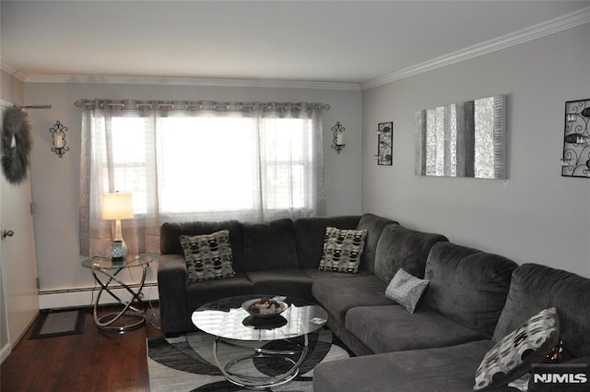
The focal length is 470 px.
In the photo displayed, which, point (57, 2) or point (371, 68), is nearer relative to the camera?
point (57, 2)

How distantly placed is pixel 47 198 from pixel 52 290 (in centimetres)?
97

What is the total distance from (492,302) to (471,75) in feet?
6.08

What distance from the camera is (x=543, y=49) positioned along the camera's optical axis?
315 centimetres

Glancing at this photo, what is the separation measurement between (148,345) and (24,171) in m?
1.98

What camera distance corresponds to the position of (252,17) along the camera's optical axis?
9.32ft

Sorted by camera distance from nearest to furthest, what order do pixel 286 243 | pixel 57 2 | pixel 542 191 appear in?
pixel 57 2, pixel 542 191, pixel 286 243

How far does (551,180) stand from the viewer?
3.10m

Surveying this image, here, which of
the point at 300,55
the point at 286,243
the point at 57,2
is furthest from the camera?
the point at 286,243

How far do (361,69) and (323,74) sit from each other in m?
0.45

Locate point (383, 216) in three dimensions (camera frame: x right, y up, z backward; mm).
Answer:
(1000, -230, -5395)

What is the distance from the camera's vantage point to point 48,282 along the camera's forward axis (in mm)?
5023

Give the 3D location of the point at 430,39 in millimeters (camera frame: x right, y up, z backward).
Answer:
(992, 1143, -3463)

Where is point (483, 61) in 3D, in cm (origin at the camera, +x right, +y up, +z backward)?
(147, 105, -371)

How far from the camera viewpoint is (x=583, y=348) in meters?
2.36

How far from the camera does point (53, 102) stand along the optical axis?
4891 millimetres

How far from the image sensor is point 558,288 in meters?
2.57

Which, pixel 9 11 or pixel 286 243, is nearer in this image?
pixel 9 11

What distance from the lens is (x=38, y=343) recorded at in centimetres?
411

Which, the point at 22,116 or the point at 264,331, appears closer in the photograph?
the point at 264,331

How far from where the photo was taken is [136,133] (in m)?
5.06

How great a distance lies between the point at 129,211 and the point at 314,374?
108 inches

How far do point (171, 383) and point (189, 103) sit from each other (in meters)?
2.95
